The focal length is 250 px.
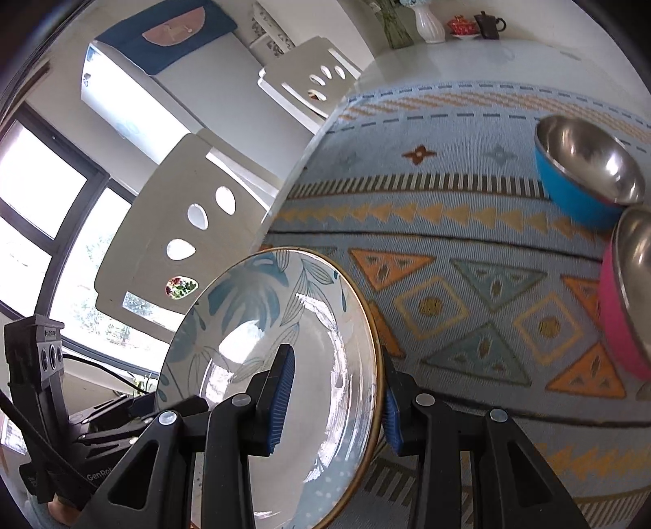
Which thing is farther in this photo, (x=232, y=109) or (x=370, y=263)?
(x=232, y=109)

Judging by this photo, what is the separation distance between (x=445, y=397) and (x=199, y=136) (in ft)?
1.601

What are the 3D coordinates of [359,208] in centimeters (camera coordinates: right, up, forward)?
(3.3, 8.2, 25.8)

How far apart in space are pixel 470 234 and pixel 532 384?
131 millimetres

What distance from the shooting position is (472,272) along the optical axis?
0.171 m

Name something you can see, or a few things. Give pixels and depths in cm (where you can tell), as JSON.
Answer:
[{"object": "blue steel-lined bowl", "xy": [586, 174]}, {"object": "pink steel-lined bowl", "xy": [627, 301]}, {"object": "white chair", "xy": [183, 227], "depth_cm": 34.3}]

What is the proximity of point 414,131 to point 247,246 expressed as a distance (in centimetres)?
32.1

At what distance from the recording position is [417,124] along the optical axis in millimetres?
281

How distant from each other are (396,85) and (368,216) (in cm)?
36.3

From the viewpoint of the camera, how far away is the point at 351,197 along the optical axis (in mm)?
272

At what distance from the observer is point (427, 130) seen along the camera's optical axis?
266mm

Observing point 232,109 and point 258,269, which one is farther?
point 232,109

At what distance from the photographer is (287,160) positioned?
39.64 inches

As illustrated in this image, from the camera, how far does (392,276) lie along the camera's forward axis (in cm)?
20.5

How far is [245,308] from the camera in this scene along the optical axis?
188mm

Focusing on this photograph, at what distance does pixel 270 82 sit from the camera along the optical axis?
14.99 inches

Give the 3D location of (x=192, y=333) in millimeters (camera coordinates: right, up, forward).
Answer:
(-119, -42, 195)
